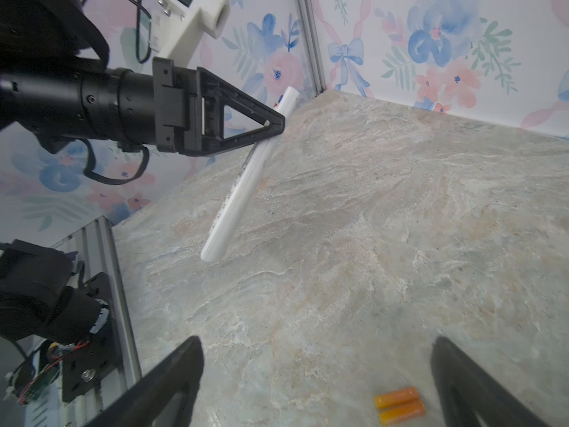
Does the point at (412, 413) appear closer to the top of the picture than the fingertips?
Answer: No.
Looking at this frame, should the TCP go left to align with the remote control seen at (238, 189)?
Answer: yes
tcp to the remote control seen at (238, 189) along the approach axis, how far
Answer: Estimated 6.3 in.
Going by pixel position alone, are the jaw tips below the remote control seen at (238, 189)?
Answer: Yes.
